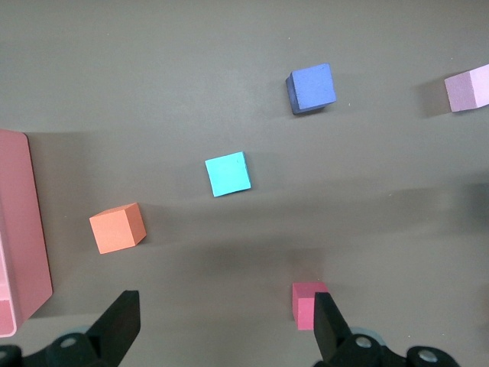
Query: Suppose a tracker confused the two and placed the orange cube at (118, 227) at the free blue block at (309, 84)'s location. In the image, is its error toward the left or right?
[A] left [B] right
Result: [B]
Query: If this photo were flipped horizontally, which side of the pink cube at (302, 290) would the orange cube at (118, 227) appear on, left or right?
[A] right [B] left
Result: [A]
